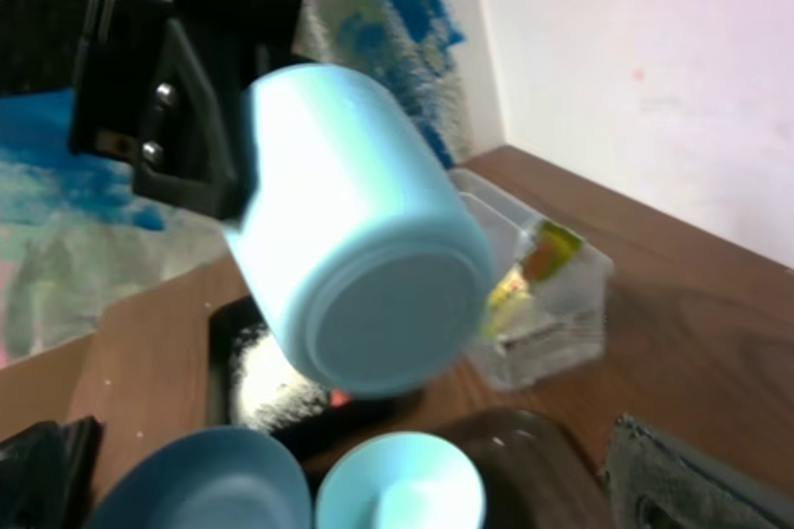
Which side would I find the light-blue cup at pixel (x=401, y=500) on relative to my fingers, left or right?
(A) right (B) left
(A) right
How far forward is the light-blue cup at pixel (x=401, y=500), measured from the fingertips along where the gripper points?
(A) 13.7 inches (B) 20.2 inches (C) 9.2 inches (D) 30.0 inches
(C) 9.2 inches
